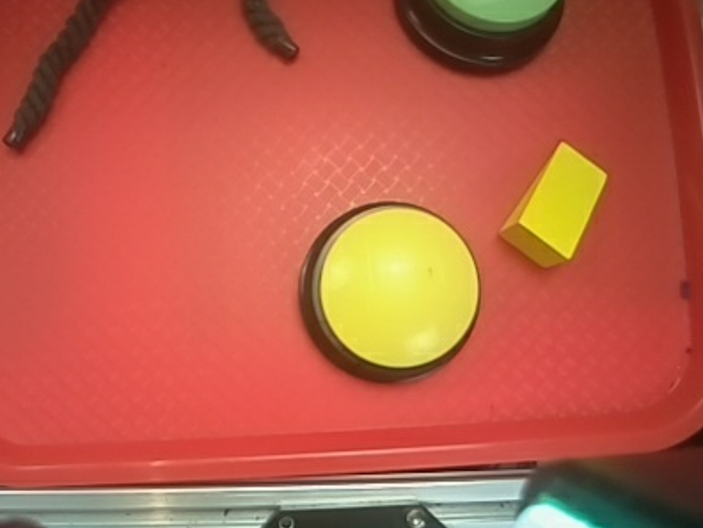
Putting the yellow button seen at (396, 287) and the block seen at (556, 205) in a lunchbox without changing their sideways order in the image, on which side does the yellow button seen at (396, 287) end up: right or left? left
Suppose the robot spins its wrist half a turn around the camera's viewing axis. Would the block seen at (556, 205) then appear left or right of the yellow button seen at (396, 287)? left
